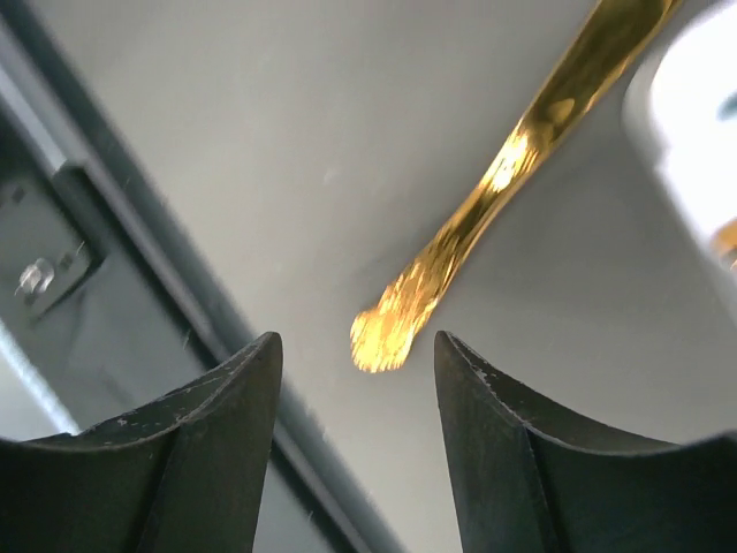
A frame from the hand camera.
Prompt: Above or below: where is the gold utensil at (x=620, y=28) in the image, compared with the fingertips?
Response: The gold utensil at (x=620, y=28) appears above the fingertips in the image.

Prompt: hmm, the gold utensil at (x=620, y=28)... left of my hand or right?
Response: The answer is right.

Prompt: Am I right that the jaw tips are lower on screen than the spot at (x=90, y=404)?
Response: No.

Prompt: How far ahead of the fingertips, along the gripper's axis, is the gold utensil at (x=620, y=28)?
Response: Something like 0.060 meters.

